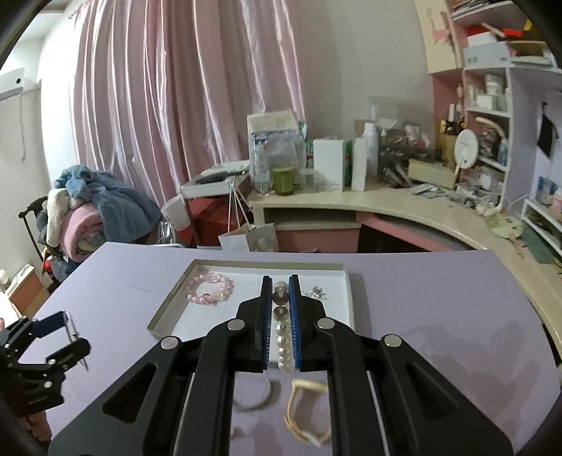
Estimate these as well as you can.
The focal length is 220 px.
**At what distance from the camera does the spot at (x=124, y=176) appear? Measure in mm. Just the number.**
1122

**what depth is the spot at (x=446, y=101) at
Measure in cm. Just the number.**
75.0

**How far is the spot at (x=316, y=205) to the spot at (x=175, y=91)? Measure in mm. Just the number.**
900

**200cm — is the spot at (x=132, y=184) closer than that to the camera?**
yes

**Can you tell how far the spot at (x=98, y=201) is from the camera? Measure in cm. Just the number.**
79.5

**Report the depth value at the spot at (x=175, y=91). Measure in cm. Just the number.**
83.7

